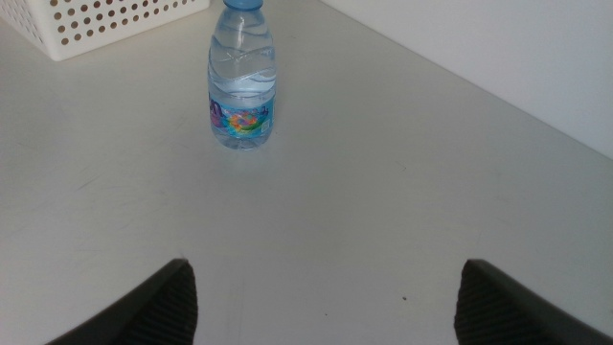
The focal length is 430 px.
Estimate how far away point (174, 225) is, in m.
0.385
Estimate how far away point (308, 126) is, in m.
0.491
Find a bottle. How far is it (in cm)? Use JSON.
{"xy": [241, 87], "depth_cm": 39.8}
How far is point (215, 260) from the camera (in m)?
0.367
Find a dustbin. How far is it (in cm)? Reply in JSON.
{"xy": [97, 20], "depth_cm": 52.7}
